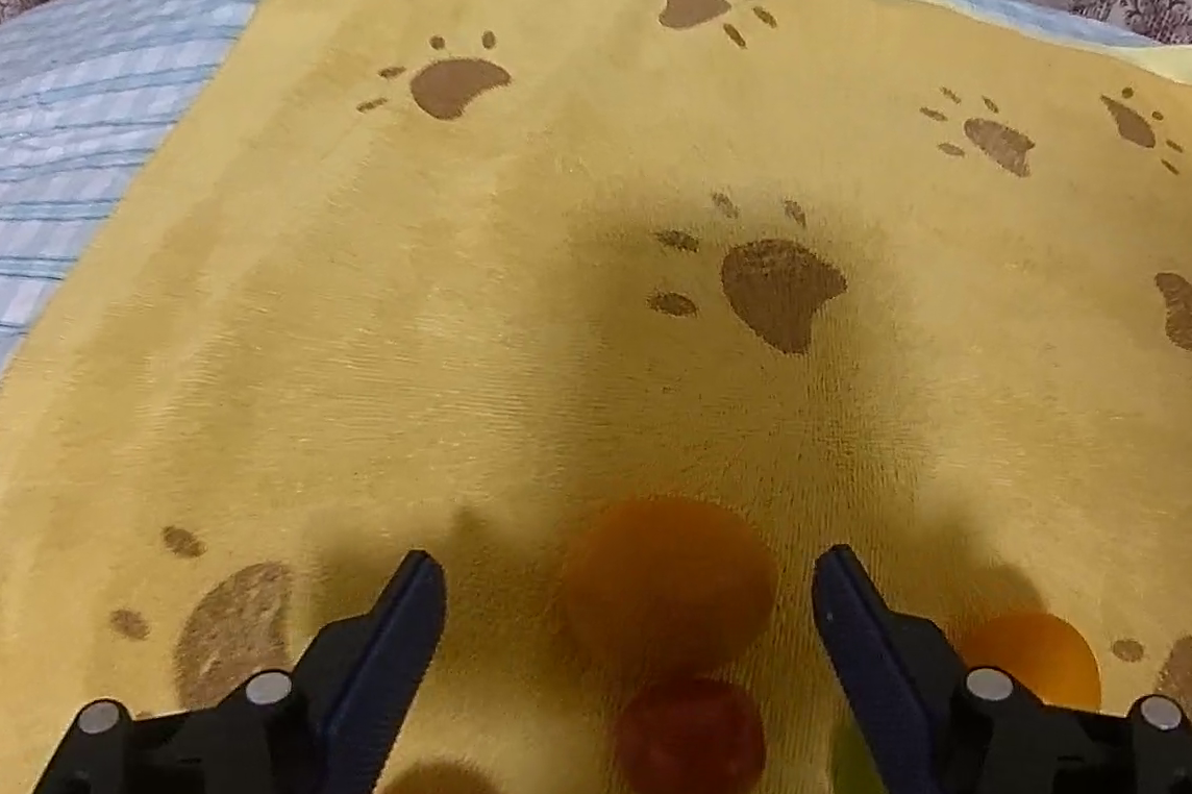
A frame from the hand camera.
**Question:** How much is the distance from the orange at [667, 588] to the red tomato at [690, 739]? Answer in a sentence.
**Answer:** I'd say 2.8 cm.

**Question:** Jaw opening for the orange at [667, 588]? Answer in a sentence.
**Answer:** I'd estimate 4.1 cm.

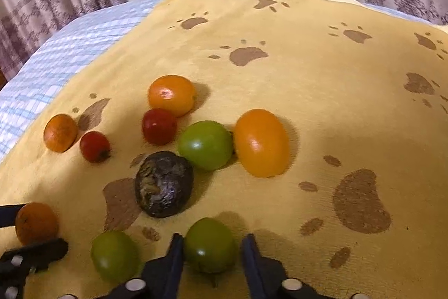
**Question:** How much is the distance from the orange fruit at [173, 92] to the green fruit at [206, 143]? Answer in a sentence.
**Answer:** I'd say 6.4 cm.

**Question:** Jaw opening for the green fruit at [206, 143]? Answer in a sentence.
**Answer:** I'd estimate 3.3 cm.

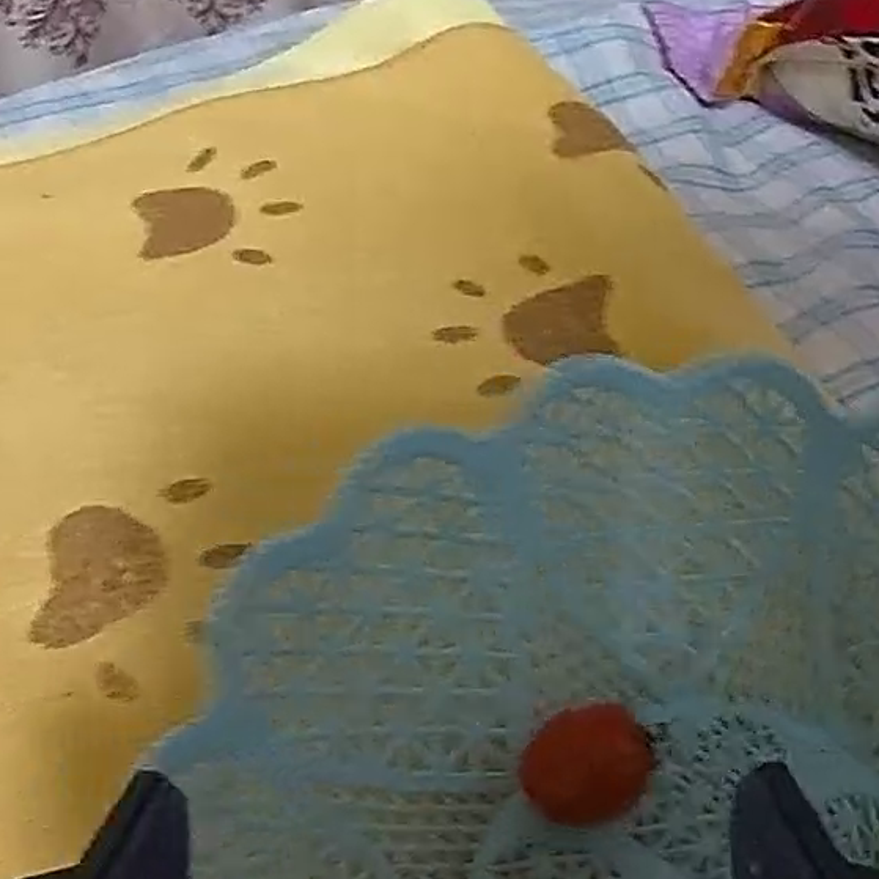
**Question:** How much is the distance from the light blue lattice basket at [788, 581] to the small red tomato at [588, 766]? Answer in a sentence.
**Answer:** I'd say 6.5 cm.

**Question:** Jaw opening for the small red tomato at [588, 766]? Answer in a sentence.
**Answer:** I'd estimate 2.7 cm.

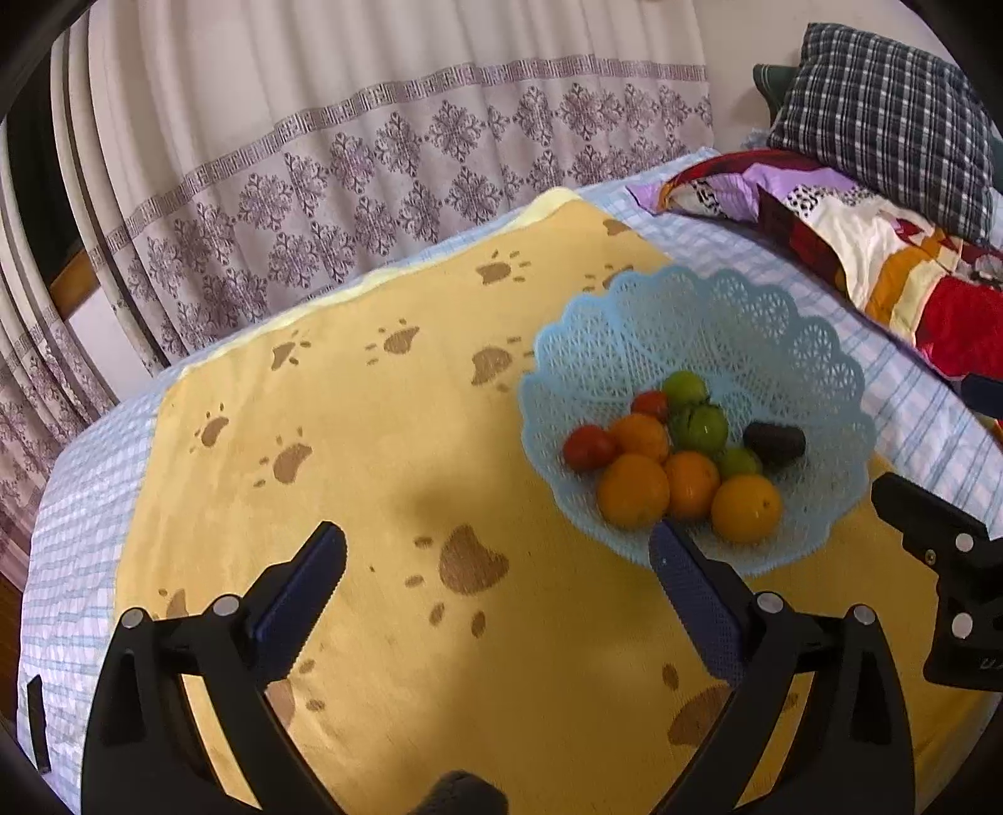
**Question:** How much is the distance from the red fruit at [590, 448] to the light blue lattice basket at [771, 363]? Answer in a sentence.
**Answer:** I'd say 15.3 cm.

**Question:** Jaw opening for the red fruit at [590, 448]? Answer in a sentence.
**Answer:** I'd estimate 2.9 cm.

